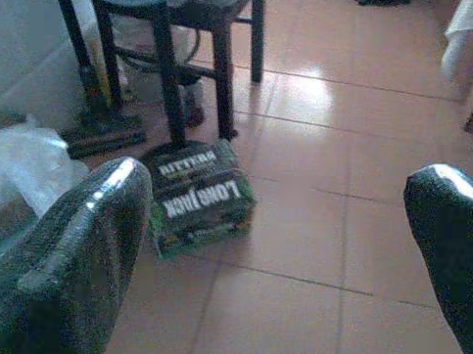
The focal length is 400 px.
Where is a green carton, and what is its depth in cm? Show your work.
Pixel: (205, 201)
Endpoints: (181, 149), (210, 242)
Size in pixels = sqrt((210 - 181)^2 + (242 - 149)^2) = 97 px
Physical size ≈ 21.8 cm
Depth = focal length * physical size / size in pixels = 400 * 21.8 / 97 = 89.9 cm
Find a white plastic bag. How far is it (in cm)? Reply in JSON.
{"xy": [20, 159], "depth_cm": 53.7}
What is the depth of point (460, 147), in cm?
116.7
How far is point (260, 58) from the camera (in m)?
1.328
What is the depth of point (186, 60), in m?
1.190
